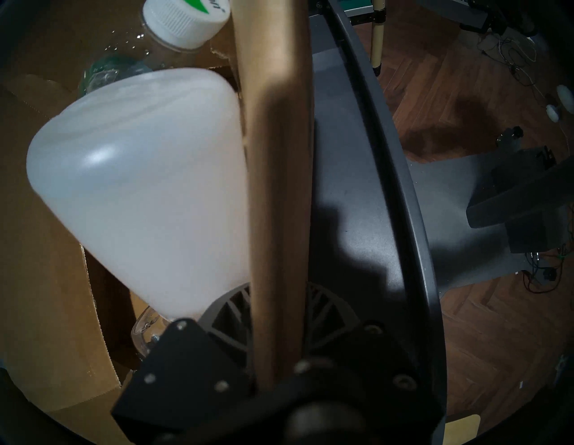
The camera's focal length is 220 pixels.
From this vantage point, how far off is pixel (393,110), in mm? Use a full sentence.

Seen from the camera, pixel (393,110) lies at a depth of 1038 millimeters.

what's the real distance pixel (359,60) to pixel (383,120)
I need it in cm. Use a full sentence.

The distance of pixel (359,60) from pixel (383,120) is about 8 centimeters.

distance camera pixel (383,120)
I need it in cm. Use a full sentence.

The distance between the lens and pixel (383,120) is 23 centimeters.

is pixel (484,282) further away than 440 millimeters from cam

Yes.

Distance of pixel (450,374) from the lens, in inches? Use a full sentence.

The camera sees pixel (450,374) at a depth of 33 inches.

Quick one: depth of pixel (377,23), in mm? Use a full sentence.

Along the camera's viewing axis, pixel (377,23) is 374 millimeters out.

